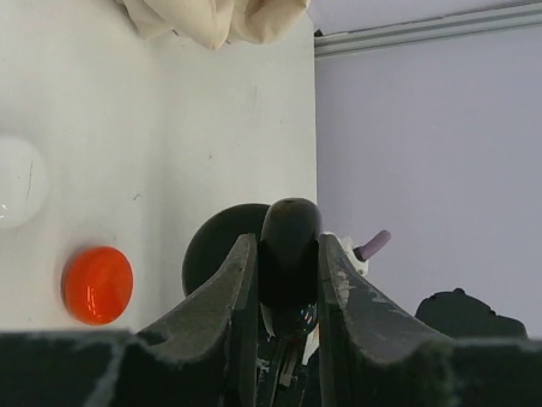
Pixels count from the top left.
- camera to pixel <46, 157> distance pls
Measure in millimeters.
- Somewhere near 279 mm.
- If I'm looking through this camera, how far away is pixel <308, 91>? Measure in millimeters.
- It's 811 mm away.
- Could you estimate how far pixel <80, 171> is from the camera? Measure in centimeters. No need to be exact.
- Depth: 30 cm.
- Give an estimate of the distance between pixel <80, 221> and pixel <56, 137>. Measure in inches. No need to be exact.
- Around 2 in.
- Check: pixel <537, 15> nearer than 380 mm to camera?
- No.
